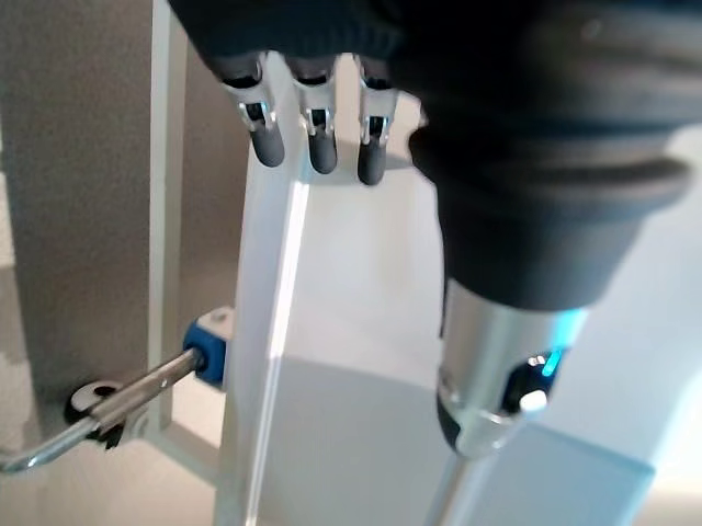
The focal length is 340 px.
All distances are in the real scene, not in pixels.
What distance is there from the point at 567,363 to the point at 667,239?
67 mm

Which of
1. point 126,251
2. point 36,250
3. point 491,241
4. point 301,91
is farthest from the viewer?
point 126,251

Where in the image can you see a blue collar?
(205, 353)

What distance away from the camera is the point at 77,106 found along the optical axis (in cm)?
42.5

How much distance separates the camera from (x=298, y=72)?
5.36 inches

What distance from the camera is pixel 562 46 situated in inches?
1.69

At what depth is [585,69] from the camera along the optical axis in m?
0.044

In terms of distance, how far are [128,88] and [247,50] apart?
0.527 meters

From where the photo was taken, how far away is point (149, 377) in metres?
0.282

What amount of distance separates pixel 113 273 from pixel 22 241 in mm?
118

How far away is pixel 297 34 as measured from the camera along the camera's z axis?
0.064 m

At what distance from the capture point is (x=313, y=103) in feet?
0.504

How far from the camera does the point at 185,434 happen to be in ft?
1.783

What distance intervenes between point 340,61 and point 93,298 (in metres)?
0.534

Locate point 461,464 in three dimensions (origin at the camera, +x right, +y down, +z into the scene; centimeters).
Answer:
(5.8, 10.3, 19.3)

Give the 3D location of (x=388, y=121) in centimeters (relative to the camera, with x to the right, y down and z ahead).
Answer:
(1.4, -7.2, 15.3)

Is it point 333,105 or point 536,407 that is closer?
point 536,407
